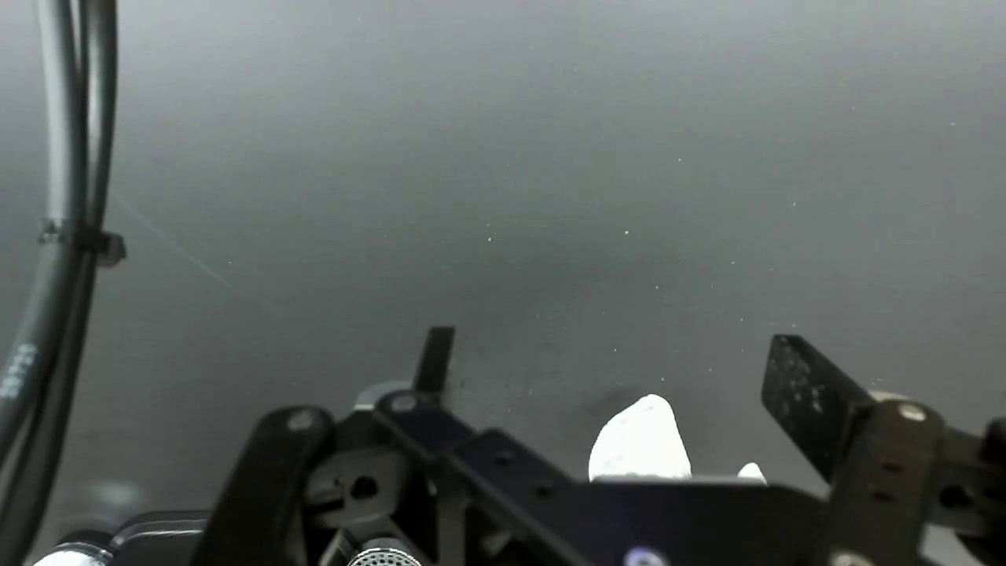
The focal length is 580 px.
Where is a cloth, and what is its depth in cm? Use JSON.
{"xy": [644, 440], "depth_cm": 44.3}
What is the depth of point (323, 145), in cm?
48.6
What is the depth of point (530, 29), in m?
0.455
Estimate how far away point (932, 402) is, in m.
0.563
